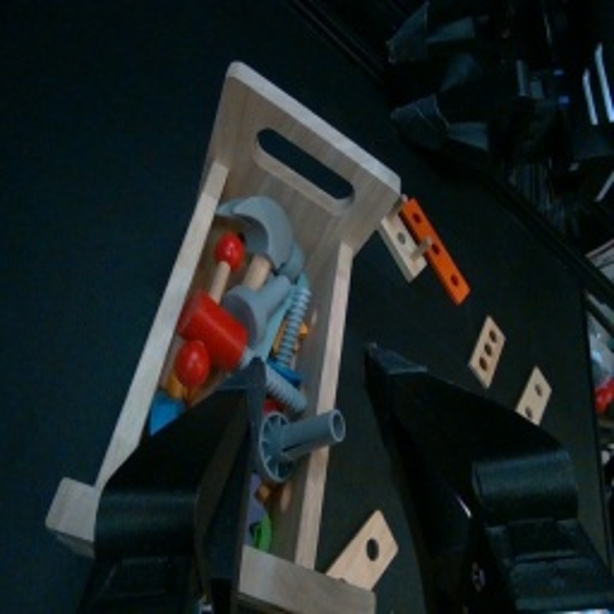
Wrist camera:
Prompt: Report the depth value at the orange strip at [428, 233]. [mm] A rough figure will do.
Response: 470

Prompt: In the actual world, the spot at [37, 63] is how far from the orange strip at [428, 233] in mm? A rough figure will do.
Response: 423

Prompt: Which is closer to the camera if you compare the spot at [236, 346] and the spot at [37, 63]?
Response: spot at [236, 346]

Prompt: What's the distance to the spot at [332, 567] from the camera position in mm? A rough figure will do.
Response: 294

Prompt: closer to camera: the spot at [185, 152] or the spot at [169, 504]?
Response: spot at [169, 504]

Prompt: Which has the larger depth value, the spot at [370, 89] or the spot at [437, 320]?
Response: spot at [370, 89]

